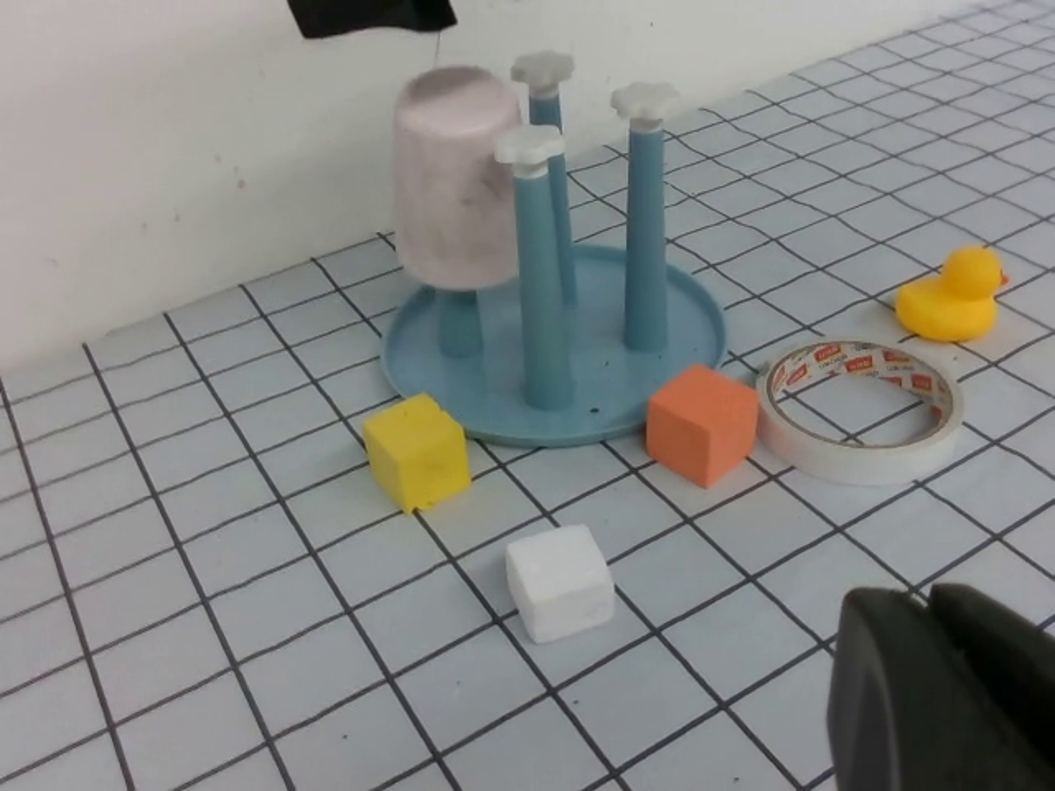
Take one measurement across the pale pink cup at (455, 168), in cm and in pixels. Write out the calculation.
Physical size ~ 10.4 cm
Opposite edges: (452, 289), (459, 66)
Apparent size = sqrt((459 - 452)**2 + (289 - 66)**2) = 223 px
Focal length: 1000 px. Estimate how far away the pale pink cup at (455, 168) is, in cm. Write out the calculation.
Depth = focal length * physical size / apparent size = 1000 * 10.4 / 223 = 46.6 cm
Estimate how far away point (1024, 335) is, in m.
0.54
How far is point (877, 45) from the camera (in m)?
0.93
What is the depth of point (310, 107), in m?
0.63
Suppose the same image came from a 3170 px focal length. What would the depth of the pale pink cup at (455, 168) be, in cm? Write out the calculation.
Depth = focal length * physical size / apparent size = 3170 * 10.4 / 223 = 147.8 cm
